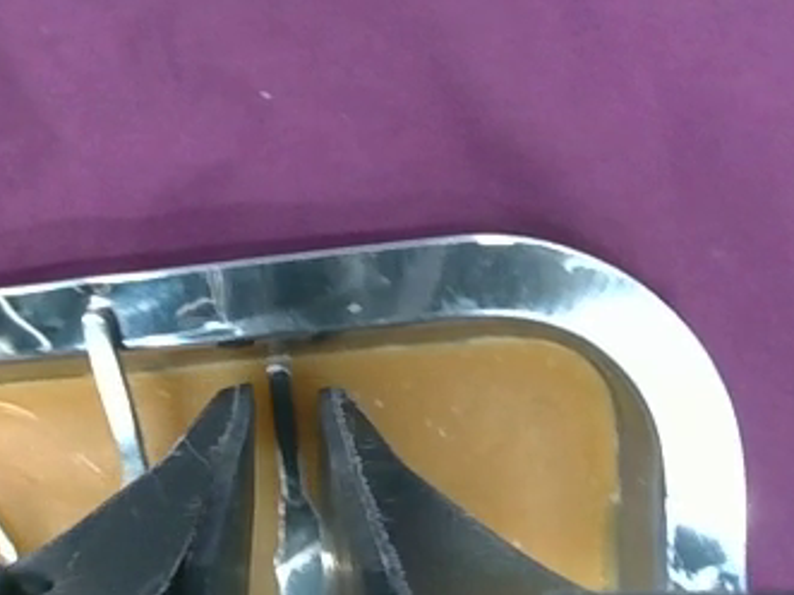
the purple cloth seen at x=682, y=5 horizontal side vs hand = Right
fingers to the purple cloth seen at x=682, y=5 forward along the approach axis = 3.7 cm
